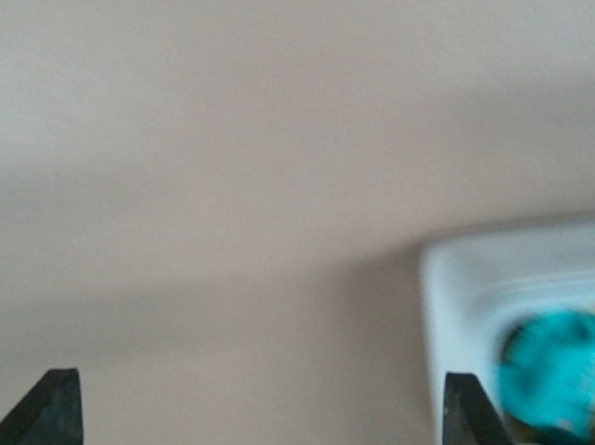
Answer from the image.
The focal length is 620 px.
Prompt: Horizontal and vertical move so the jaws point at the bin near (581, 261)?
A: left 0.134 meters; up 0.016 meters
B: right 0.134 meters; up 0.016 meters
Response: B

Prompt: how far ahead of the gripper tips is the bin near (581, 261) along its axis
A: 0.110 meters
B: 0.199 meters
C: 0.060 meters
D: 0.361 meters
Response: A

